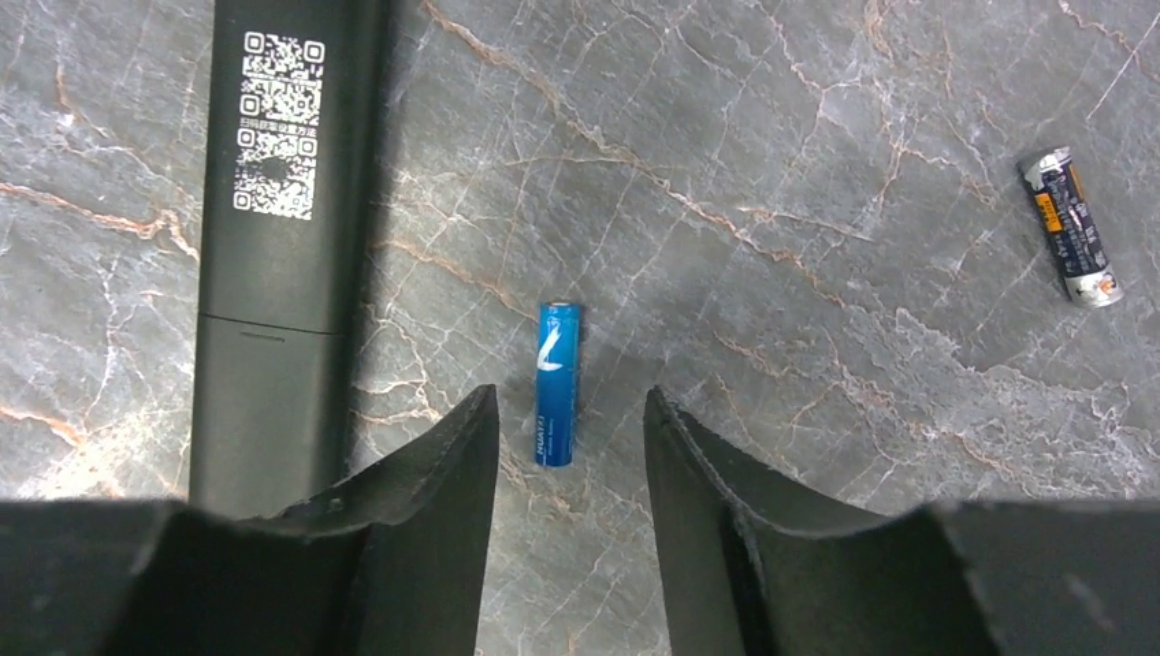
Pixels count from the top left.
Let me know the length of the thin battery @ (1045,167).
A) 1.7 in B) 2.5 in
A
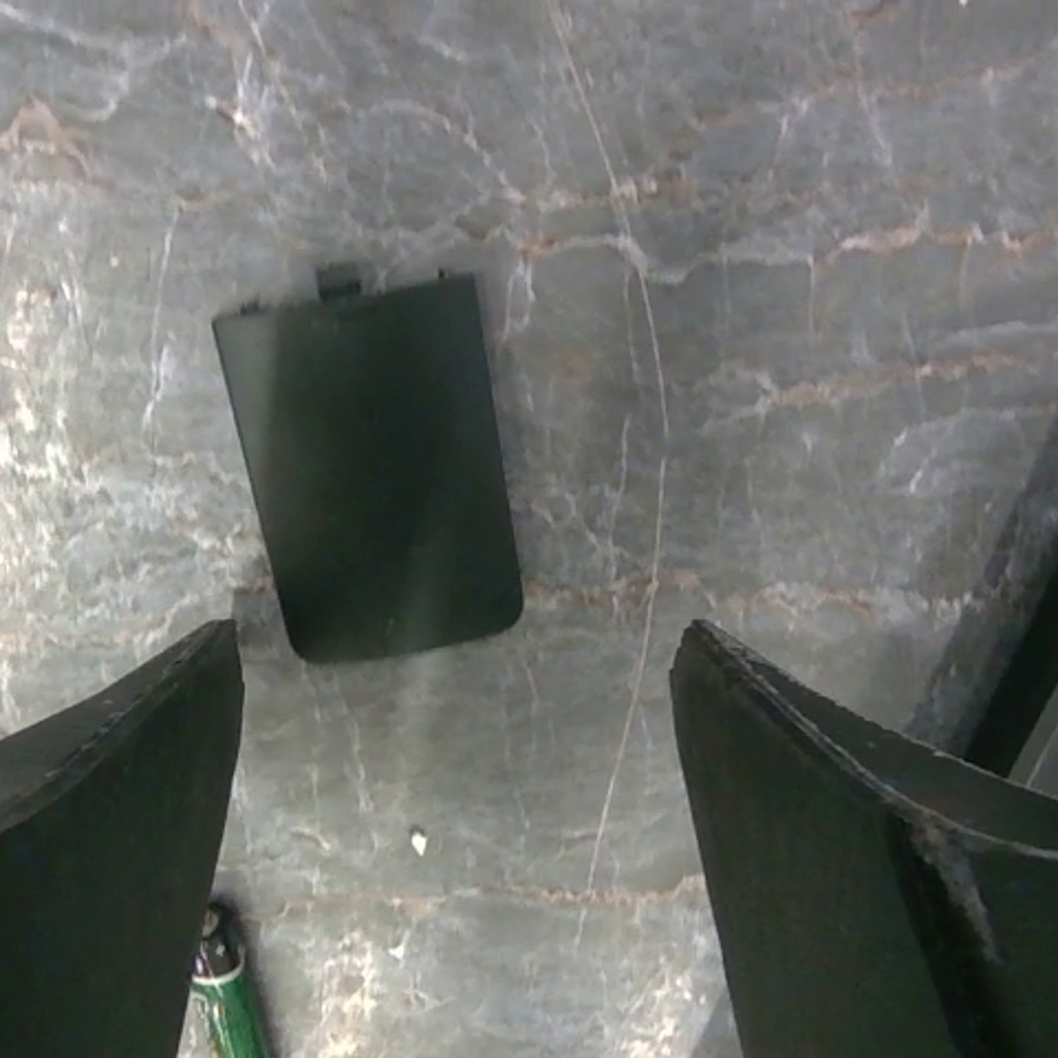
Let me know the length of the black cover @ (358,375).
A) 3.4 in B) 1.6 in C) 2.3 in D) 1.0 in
C
